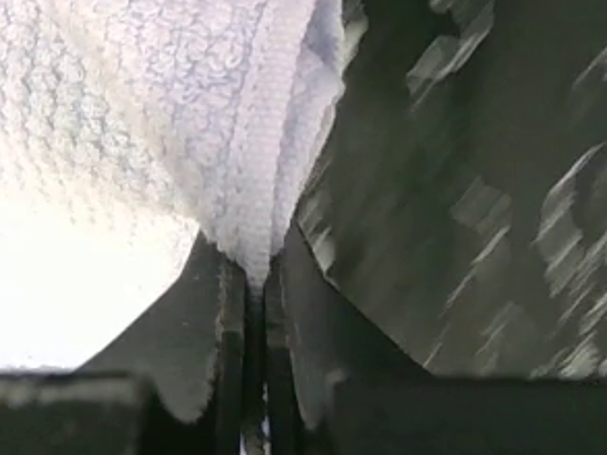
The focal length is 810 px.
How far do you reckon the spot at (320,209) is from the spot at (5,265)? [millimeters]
109 millimeters.
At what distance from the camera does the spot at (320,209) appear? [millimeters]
240 millimeters.
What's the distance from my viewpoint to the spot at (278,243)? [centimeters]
12.6 centimeters.
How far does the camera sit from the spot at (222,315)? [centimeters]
9.7 centimeters.
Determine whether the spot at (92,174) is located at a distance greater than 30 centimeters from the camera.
Nope.
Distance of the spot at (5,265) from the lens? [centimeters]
15.0 centimeters.
